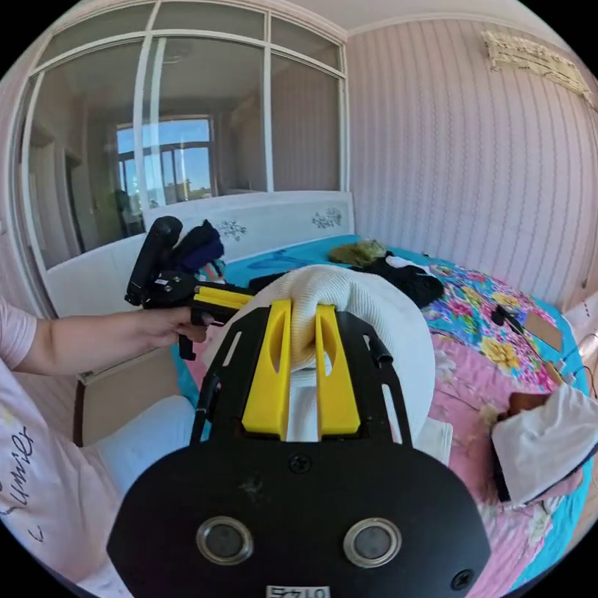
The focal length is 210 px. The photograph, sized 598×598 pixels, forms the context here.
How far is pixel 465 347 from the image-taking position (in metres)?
0.705

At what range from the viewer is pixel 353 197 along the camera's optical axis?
209.4cm

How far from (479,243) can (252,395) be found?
2.049m

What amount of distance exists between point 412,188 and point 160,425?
7.576 ft

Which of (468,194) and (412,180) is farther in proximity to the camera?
(412,180)

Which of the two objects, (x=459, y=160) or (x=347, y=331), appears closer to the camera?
(x=347, y=331)

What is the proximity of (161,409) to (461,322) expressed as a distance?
132.6 cm

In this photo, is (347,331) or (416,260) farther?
(416,260)

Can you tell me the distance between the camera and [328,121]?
5.738 ft

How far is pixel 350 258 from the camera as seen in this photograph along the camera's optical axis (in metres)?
1.516

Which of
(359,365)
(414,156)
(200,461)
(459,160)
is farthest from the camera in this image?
(414,156)

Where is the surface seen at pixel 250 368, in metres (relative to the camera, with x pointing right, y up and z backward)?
(-0.019, -0.027, -0.077)

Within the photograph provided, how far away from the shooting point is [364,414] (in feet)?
0.199

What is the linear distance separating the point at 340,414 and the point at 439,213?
205.9 centimetres

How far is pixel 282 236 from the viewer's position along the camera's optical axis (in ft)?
5.607

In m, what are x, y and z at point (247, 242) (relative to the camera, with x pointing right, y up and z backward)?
(-0.399, 0.433, -1.532)

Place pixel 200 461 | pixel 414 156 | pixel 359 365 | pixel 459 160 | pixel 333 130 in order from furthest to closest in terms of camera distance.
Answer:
pixel 333 130
pixel 414 156
pixel 459 160
pixel 359 365
pixel 200 461

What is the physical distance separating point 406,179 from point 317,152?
3.424ft

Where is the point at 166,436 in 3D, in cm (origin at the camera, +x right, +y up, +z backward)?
(-37.6, -38.6, -43.6)

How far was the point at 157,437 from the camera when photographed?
414 mm

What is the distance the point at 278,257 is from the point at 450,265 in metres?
1.472

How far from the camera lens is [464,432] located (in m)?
0.410

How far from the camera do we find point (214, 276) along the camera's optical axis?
98.5 centimetres
